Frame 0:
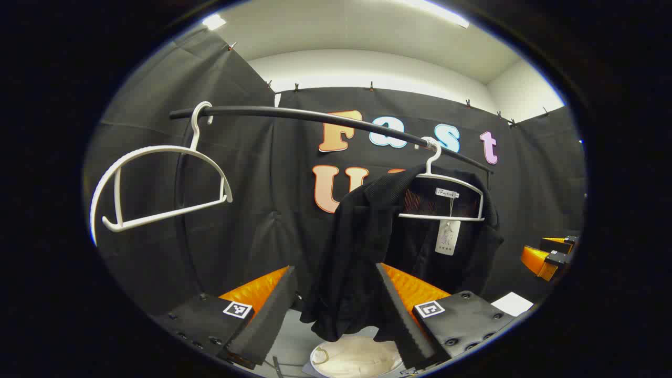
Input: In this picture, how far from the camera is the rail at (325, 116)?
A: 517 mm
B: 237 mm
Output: B
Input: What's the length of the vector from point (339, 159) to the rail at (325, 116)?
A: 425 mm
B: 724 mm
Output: B
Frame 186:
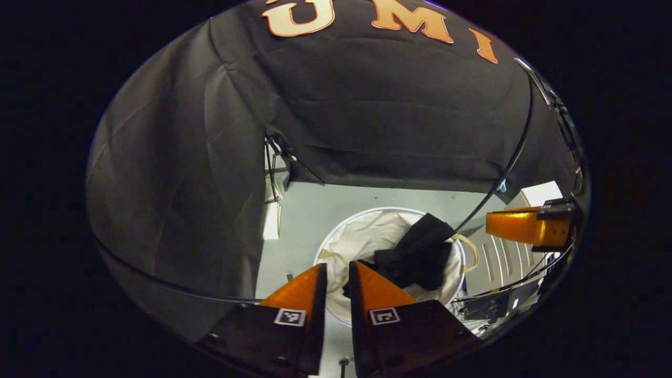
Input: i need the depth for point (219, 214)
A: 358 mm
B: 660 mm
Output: B
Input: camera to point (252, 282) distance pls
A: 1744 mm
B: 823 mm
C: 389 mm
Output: B
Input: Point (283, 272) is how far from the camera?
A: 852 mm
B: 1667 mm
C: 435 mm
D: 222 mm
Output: A
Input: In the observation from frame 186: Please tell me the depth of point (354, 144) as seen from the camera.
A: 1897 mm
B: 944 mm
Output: B
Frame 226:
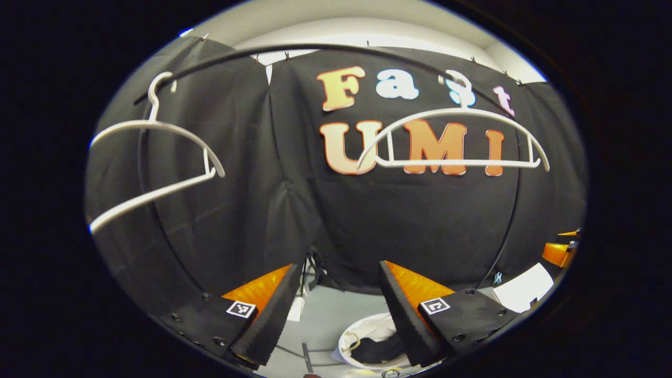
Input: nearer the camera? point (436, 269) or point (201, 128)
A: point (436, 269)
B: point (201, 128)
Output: B
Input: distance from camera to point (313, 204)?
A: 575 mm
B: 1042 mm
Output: B
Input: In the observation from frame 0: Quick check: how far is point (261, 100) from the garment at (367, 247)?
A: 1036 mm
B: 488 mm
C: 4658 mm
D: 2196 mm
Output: A
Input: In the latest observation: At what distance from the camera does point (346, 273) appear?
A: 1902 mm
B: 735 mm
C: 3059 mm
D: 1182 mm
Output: D
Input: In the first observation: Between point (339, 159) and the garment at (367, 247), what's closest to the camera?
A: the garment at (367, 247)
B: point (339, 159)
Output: A
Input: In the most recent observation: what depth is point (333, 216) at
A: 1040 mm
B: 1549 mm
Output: A
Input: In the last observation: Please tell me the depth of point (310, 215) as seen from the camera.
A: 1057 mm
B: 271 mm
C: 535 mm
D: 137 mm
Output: A
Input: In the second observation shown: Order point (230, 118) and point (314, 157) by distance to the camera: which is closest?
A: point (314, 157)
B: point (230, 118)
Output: B
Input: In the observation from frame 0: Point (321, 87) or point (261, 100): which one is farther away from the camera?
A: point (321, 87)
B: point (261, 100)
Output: A
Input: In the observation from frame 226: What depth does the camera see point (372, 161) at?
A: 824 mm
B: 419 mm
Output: A
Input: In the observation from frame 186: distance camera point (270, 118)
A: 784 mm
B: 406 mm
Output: A
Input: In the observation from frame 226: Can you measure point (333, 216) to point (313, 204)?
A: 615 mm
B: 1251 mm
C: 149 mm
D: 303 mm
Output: C
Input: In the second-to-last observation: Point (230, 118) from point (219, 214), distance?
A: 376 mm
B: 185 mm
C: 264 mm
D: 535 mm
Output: D
